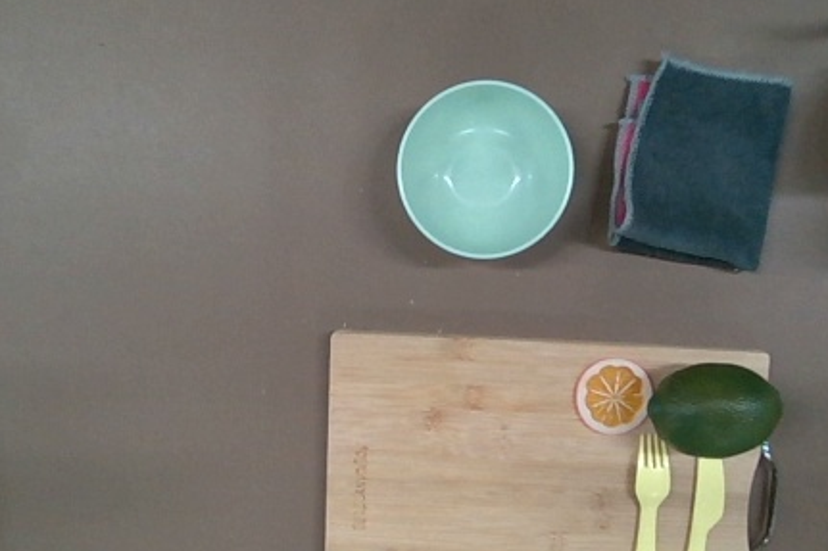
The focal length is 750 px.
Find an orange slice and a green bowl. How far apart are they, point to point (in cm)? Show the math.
Orange slice: at (611, 396), depth: about 55.6 cm
Green bowl: at (483, 169), depth: about 54.8 cm
Difference in the image plane: about 19.4 cm
Depth difference = 55.6 - 54.8 = 0.8 cm
Distance = sqrt(difference in the image plane^2 + depth difference^2) = sqrt(19.4^2 + 0.8^2) = 19.4 cm
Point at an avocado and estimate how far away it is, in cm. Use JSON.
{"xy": [717, 411], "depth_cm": 49.9}
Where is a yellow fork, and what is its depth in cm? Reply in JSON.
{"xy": [648, 521], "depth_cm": 56.7}
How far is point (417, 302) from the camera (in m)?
0.573
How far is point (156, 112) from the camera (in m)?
0.566
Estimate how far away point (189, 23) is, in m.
0.557
